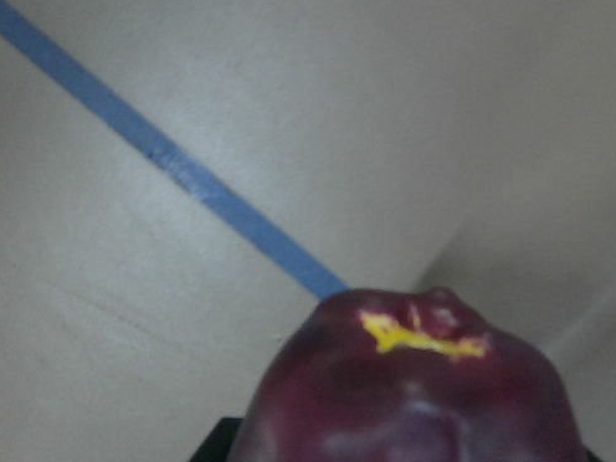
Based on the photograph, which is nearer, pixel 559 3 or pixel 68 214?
pixel 559 3

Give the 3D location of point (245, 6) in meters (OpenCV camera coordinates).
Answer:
(-0.019, -0.067, 0.172)

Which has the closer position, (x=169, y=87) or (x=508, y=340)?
(x=508, y=340)

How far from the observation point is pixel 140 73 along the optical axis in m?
0.185

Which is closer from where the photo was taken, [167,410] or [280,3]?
[280,3]

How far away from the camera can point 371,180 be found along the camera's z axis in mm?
174

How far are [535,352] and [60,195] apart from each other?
0.159 meters

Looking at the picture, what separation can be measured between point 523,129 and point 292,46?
2.81 inches

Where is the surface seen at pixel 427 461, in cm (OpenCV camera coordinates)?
(2.4, 4.7, 11.6)

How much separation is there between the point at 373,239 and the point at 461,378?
0.058m

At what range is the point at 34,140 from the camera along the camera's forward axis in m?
0.199

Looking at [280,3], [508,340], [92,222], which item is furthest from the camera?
[92,222]

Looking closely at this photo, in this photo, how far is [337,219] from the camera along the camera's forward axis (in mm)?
179

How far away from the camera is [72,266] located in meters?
0.205

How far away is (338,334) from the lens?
143 mm

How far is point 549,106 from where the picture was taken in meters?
0.158

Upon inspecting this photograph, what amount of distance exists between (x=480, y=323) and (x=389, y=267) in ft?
0.110

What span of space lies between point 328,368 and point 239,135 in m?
0.082

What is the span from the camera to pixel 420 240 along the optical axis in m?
0.174

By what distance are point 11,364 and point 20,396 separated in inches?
0.51

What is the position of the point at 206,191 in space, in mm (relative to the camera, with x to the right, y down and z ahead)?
(-32, -13, 187)

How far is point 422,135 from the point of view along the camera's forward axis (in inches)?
6.59

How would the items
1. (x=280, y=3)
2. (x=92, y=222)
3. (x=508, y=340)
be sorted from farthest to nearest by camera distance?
1. (x=92, y=222)
2. (x=280, y=3)
3. (x=508, y=340)
